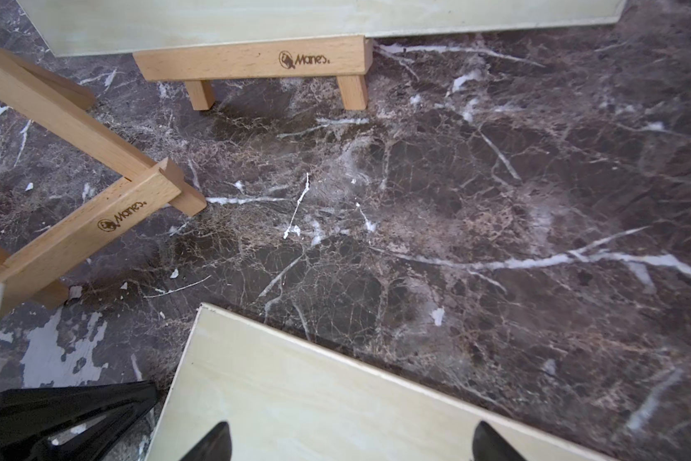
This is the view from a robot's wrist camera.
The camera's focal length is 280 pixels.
Image-frame vertical shift to point the gripper at the board located at (80,25):
Up
remaining gripper advance to the small wooden easel located at (340,56):
158 mm
the bare wooden easel located at (42,95) forward distance from tips along the gripper's axis:
124 mm
